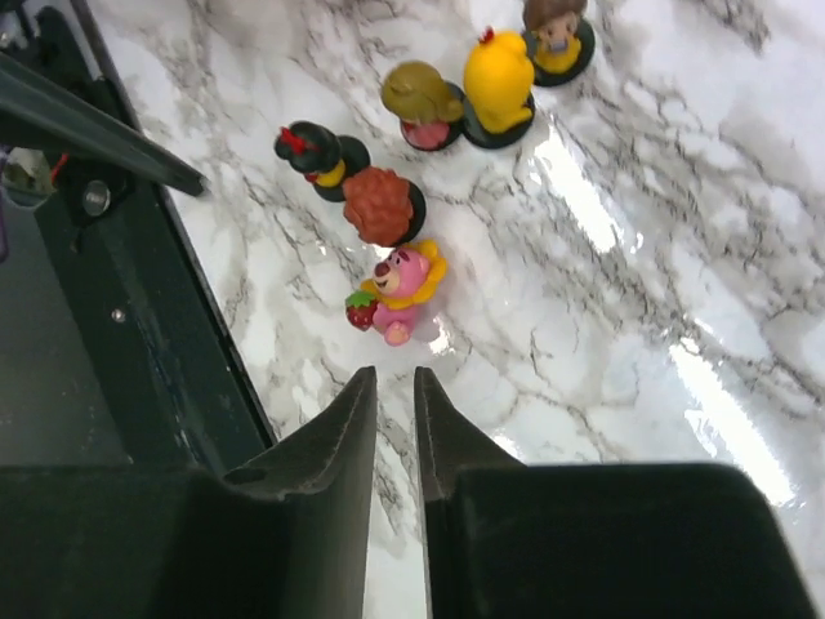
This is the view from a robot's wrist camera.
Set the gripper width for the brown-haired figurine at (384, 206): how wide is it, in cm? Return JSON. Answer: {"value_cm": 4}
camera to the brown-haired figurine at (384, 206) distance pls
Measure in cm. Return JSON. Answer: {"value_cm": 28}
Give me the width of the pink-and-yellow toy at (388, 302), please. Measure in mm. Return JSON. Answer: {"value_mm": 35}
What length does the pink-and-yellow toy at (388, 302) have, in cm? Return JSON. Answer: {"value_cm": 6}
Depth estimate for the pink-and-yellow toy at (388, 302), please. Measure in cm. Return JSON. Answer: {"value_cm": 30}
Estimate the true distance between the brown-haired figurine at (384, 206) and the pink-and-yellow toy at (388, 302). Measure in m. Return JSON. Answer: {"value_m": 0.06}
